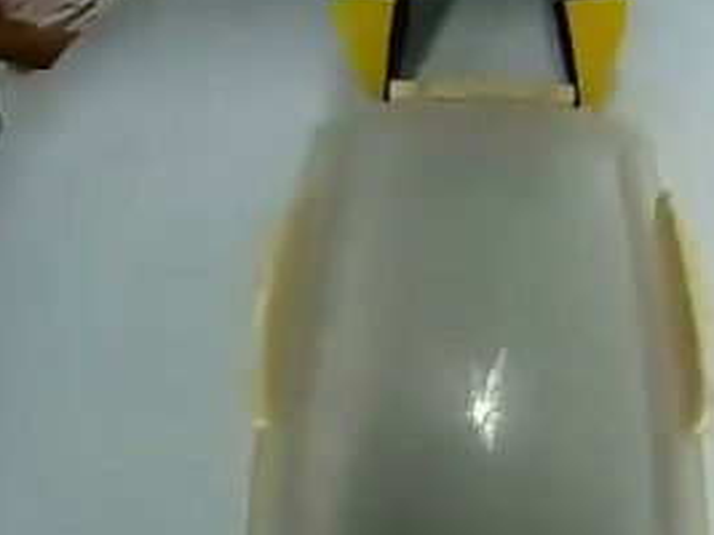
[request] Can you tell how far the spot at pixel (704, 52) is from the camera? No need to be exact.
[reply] 21 cm
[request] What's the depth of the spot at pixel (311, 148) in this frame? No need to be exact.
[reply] 20 cm
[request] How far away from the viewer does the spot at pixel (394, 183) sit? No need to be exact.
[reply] 17 cm
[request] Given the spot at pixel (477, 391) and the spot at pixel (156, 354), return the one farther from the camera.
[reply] The spot at pixel (156, 354)
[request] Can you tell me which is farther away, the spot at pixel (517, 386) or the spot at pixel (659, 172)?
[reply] The spot at pixel (659, 172)
